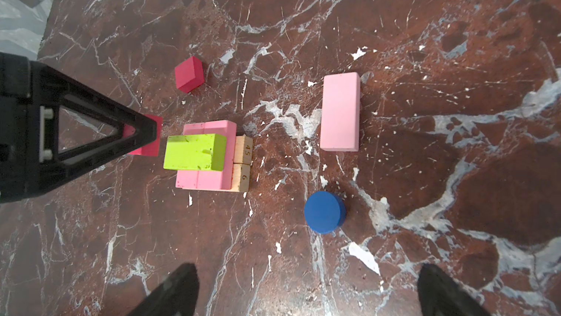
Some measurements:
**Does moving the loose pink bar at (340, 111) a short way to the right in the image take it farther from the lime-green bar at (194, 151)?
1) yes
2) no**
1

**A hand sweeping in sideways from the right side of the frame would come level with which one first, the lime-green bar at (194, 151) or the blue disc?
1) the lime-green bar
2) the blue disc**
2

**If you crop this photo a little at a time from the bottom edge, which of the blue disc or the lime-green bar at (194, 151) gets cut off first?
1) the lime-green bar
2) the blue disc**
2

